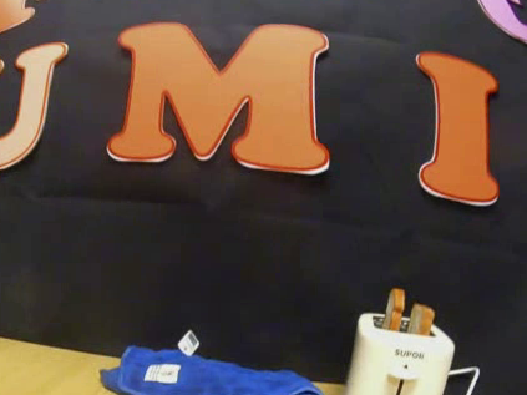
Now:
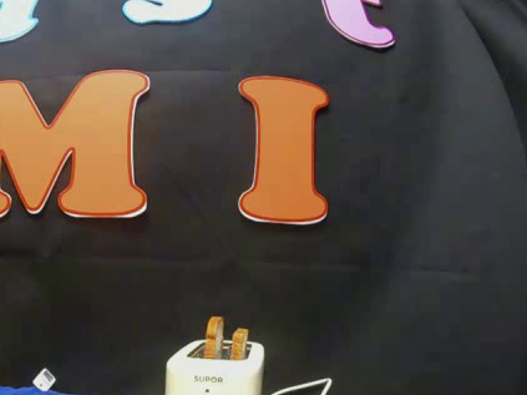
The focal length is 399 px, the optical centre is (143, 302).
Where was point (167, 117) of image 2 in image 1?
[345, 79]
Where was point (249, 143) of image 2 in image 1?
[428, 116]
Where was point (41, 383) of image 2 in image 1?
[186, 346]
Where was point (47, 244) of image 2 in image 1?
[215, 195]
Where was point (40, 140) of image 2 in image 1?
[211, 84]
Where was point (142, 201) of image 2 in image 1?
[325, 158]
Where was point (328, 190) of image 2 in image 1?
[498, 174]
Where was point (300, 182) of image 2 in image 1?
[476, 162]
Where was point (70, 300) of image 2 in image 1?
[234, 259]
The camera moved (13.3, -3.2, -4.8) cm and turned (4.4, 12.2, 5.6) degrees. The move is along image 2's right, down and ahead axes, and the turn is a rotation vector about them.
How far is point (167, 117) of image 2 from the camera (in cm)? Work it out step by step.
Match in image 1: (345, 79)
Lens distortion: too large to triangulate
Estimated depth ≈ 61.2 cm
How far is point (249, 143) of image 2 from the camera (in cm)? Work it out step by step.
Match in image 1: (428, 116)
Lens distortion: too large to triangulate
Estimated depth ≈ 59.7 cm
